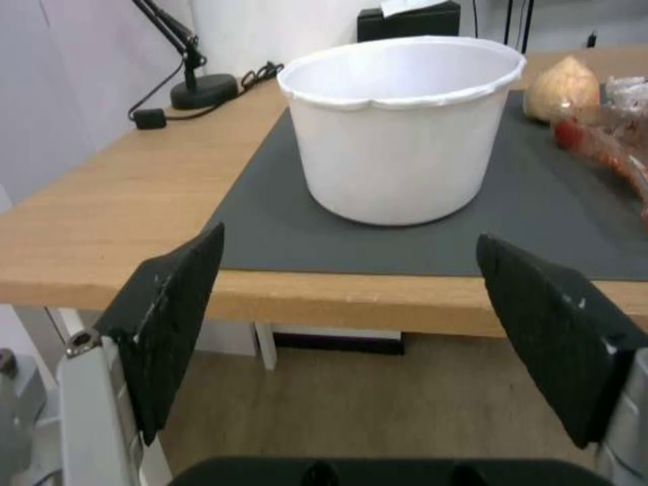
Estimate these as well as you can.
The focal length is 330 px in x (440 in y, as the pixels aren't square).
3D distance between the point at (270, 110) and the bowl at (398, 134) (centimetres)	39.9
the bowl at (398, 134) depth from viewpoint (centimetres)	23.9
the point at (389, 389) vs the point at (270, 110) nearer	point at (270, 110)
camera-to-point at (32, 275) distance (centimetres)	31.0
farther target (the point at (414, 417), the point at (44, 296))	point at (414, 417)
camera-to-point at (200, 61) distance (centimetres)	67.0
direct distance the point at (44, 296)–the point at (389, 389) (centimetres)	96.4
